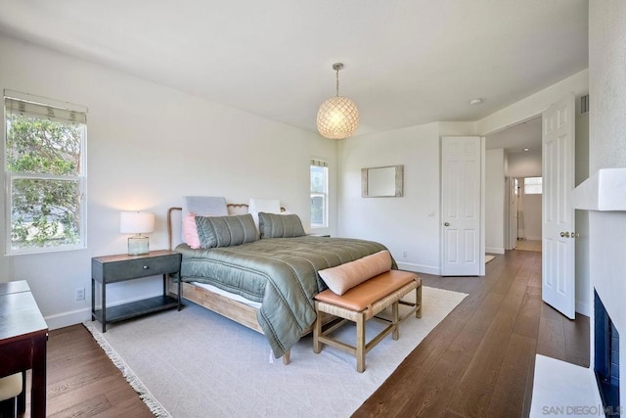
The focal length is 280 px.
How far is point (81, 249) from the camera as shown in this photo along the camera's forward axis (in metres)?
2.89

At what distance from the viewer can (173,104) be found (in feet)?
11.8

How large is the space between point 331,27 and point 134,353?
308 cm

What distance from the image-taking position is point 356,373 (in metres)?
2.02

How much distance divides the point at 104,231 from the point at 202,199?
1130 mm

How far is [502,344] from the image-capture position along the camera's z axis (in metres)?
2.44

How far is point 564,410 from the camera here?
1.42 m

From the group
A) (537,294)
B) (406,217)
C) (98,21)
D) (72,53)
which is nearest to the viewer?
(98,21)

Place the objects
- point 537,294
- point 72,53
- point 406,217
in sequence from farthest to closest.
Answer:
point 406,217, point 537,294, point 72,53

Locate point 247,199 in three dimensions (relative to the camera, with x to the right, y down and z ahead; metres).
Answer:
(-1.04, -0.16, 4.50)

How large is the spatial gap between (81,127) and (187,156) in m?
1.11

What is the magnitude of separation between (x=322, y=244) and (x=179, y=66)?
247cm

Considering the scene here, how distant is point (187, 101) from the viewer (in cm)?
373

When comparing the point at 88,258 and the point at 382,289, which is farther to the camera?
the point at 88,258

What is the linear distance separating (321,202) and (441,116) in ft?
9.02

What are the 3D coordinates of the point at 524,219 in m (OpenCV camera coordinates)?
(6.83, 0.35, 9.12)

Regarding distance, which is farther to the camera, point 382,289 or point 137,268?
point 137,268

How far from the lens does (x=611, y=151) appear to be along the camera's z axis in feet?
3.67

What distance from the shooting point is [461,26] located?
2.29m

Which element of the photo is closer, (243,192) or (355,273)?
(355,273)

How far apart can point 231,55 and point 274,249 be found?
1997 millimetres

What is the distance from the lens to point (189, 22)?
2268 mm

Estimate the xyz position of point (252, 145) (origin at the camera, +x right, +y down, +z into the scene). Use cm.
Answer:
(-98, -103, 459)
